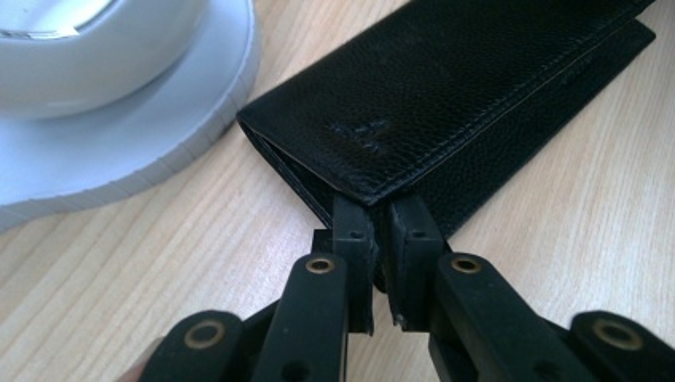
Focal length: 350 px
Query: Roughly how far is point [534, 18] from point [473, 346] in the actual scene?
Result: About 13.9 cm, straight-line.
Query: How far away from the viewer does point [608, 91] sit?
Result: About 17.3 cm from the camera.
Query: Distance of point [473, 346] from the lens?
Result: 5.6 cm or so.
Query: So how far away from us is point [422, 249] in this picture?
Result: About 7.6 cm from the camera.
